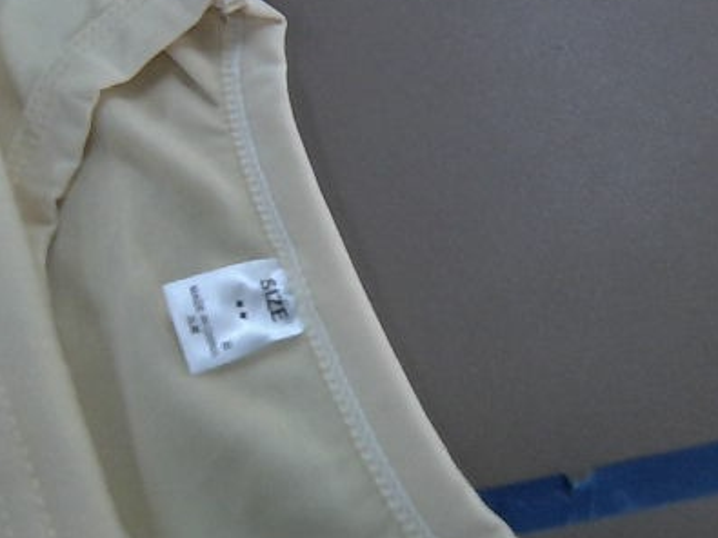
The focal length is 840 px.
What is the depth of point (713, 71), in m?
0.21
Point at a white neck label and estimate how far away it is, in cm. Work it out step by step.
Pixel: (235, 309)
Edges: (177, 330), (289, 293)
Apparent span = √((289 − 177)² + (330 − 293)²) = 118 px
Physical span ≈ 2.5 cm
Depth = focal length × physical span / apparent span = 840 × 2.5 / 118 = 17.8 cm
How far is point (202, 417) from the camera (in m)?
0.18
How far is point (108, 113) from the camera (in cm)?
21.4
